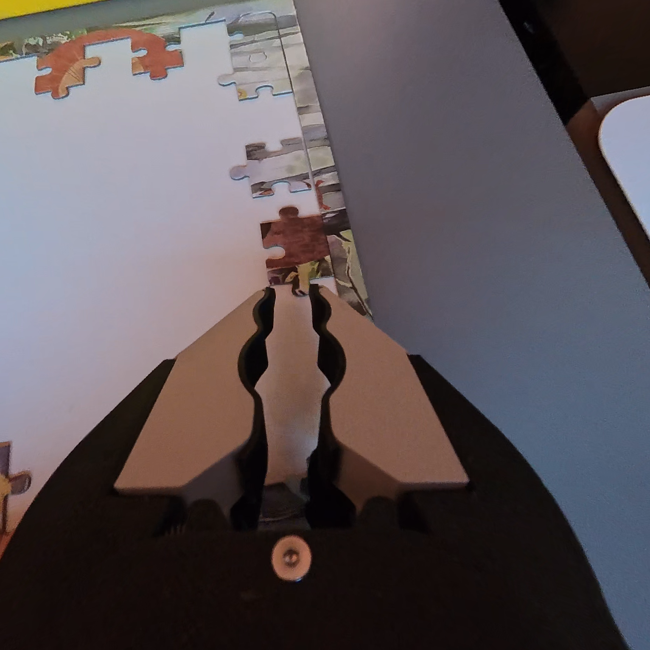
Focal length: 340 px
1. Which is nearer to us in this shot, the point at (270, 413) or the point at (429, 414)?
The point at (429, 414)
2. Quick one: the point at (435, 144) or the point at (119, 370), which is farther out from the camera?
The point at (435, 144)
3. Could you tell me how far apart the point at (119, 370) and the point at (429, 414) really are (inches)?
5.5 inches
